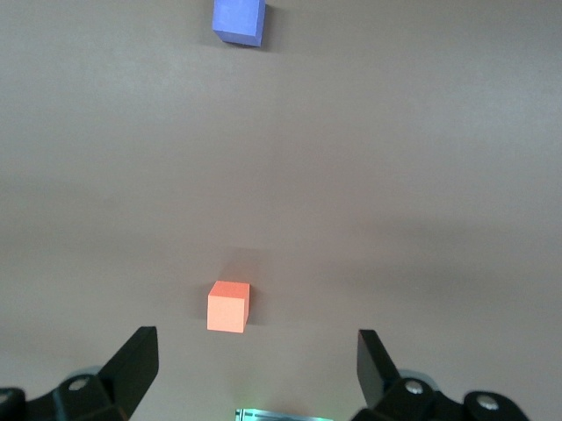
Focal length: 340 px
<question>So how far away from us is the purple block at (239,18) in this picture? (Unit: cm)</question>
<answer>44.9</answer>
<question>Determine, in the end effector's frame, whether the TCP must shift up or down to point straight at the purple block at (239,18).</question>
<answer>up</answer>
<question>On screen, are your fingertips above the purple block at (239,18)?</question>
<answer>no</answer>
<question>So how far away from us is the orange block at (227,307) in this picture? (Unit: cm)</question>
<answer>55.3</answer>
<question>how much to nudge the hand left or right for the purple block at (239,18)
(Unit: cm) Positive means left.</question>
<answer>4.5</answer>
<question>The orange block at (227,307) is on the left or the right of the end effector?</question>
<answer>left</answer>
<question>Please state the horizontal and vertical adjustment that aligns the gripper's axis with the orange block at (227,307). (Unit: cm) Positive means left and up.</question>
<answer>(7.6, -14.1)</answer>
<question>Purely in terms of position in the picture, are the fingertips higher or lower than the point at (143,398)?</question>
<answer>higher</answer>
